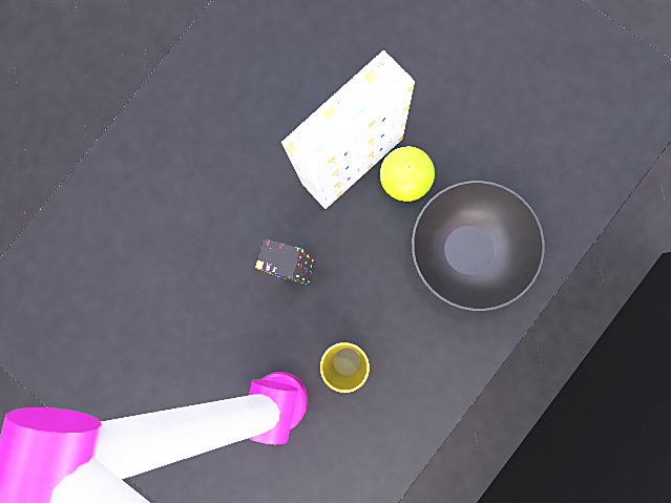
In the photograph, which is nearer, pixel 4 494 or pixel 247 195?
pixel 4 494

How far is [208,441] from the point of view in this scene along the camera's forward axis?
559mm

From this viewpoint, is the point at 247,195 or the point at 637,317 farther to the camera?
the point at 637,317

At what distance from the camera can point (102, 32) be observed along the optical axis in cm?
164.0

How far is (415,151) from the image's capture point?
0.798 m

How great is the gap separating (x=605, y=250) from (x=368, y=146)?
1029 mm

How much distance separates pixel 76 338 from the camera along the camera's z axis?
86.3cm

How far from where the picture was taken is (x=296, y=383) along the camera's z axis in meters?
0.805

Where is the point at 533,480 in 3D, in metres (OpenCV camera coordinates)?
(0.448, 0.516, 1.250)

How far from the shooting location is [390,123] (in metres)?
0.724

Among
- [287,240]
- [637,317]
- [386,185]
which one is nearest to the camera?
[386,185]

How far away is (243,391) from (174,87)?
49.6cm

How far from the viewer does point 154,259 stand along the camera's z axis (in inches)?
34.23

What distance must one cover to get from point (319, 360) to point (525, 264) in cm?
33.5

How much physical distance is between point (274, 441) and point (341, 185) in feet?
1.200

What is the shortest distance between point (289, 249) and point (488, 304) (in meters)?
0.310

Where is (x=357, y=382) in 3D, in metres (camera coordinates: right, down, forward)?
(0.030, 0.181, 0.763)

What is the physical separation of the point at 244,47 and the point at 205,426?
612 mm

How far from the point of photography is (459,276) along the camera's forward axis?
32.88 inches

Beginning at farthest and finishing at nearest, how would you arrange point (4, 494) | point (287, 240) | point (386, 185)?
point (287, 240) → point (386, 185) → point (4, 494)

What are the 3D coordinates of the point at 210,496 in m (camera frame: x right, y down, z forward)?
(-0.187, 0.365, 0.827)

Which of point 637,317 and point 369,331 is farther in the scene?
point 637,317

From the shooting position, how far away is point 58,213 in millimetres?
886
